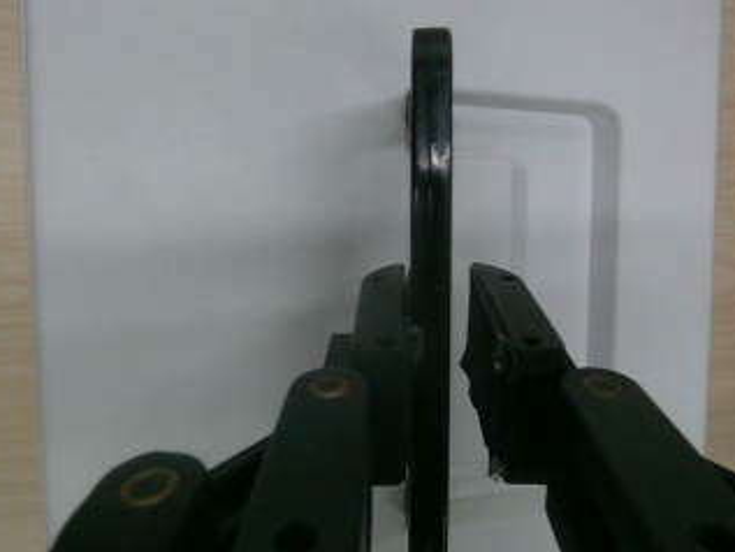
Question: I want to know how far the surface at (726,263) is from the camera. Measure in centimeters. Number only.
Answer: 30.6

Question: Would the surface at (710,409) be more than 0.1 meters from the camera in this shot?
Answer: yes

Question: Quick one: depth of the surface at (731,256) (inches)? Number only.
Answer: 12.0

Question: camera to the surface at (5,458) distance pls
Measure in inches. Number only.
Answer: 9.6

